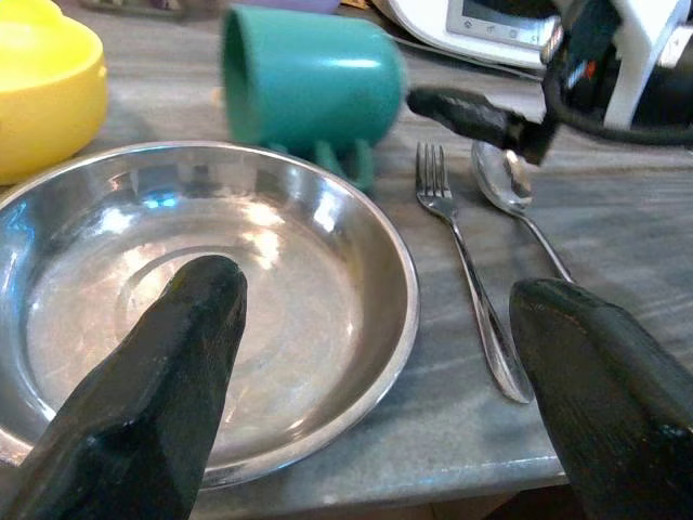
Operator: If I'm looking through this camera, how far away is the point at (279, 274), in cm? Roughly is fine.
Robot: about 20 cm
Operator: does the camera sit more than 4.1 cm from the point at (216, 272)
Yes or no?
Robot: yes
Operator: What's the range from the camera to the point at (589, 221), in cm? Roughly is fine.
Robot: about 30 cm
